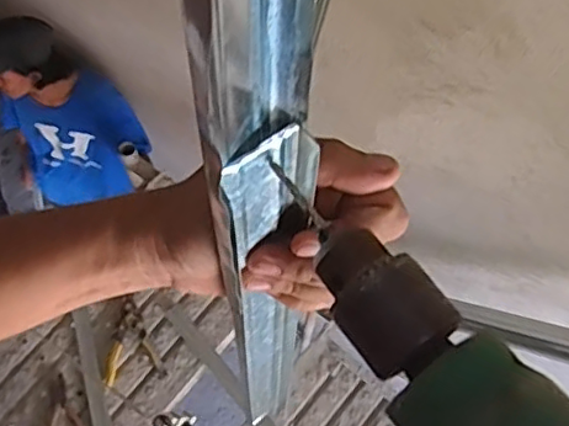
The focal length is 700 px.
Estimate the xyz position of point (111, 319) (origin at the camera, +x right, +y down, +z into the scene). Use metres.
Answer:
(-0.393, 0.242, 1.570)

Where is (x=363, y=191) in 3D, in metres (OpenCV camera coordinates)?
(0.034, -0.009, 0.305)

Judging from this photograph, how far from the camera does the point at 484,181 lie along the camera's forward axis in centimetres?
150.4

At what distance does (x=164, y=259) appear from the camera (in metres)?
0.321

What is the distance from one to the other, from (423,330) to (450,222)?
1.486 meters

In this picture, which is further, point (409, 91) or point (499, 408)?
point (409, 91)

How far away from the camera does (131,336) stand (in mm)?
1556

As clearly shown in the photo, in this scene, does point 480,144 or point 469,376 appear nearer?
point 469,376

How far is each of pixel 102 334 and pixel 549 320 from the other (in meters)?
1.095

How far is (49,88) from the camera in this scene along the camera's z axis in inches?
87.27

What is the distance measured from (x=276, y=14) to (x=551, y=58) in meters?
1.090

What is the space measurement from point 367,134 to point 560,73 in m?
0.405

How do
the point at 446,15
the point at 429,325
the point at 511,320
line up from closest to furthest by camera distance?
1. the point at 429,325
2. the point at 446,15
3. the point at 511,320

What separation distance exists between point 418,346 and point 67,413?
1432 millimetres

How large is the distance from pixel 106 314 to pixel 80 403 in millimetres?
203

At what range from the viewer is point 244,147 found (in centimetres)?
24.2

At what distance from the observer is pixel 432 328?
21.2 cm

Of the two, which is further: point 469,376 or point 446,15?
point 446,15

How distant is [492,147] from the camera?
4.655 feet

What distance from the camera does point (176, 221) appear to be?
317mm

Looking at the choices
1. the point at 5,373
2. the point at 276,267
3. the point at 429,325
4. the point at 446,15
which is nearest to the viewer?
the point at 429,325

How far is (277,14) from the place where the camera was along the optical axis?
20.2cm

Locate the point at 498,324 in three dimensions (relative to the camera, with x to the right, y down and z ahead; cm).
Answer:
(55.6, 29.2, 187.4)
